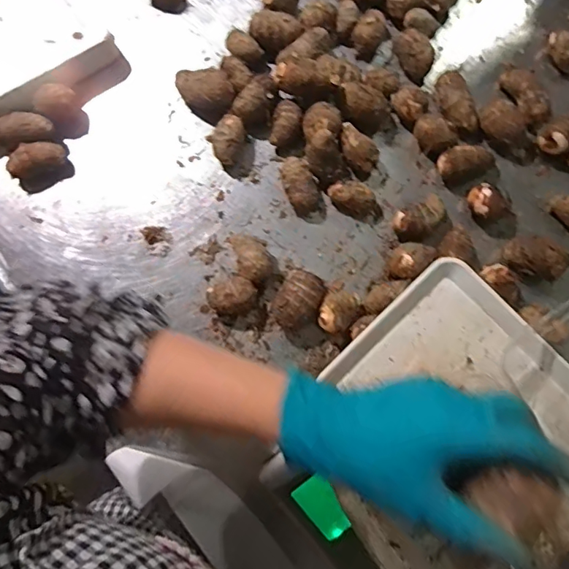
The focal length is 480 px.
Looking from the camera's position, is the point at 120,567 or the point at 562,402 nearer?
the point at 120,567

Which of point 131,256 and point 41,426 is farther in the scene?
point 131,256

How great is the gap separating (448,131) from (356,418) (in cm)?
39.8

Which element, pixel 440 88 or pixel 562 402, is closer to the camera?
pixel 562 402

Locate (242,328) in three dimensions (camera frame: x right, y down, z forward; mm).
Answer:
(-49, 45, 571)

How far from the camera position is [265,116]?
0.570 meters

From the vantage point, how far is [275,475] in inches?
19.85

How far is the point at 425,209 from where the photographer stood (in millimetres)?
559

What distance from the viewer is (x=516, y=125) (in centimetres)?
56.2

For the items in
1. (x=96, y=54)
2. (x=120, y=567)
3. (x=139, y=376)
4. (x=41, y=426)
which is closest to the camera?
(x=120, y=567)

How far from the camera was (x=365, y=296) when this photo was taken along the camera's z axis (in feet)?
1.879

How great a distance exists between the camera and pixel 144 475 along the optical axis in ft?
1.725

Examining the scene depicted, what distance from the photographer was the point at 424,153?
594 mm

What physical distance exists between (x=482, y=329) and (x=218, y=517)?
0.329 meters

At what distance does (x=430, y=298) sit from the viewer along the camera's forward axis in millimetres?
462

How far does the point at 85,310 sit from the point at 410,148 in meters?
0.437

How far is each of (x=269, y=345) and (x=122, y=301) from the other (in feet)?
0.700

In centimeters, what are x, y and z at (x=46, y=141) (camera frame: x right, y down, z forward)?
(-29.6, -18.1, 58.2)

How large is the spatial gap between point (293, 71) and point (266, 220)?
0.602 ft

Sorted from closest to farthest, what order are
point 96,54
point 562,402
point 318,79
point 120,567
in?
point 120,567, point 562,402, point 318,79, point 96,54

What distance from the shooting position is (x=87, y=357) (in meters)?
0.339

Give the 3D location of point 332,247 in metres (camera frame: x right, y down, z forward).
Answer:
(0.059, -0.050, 0.587)

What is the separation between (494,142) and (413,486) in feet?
1.493
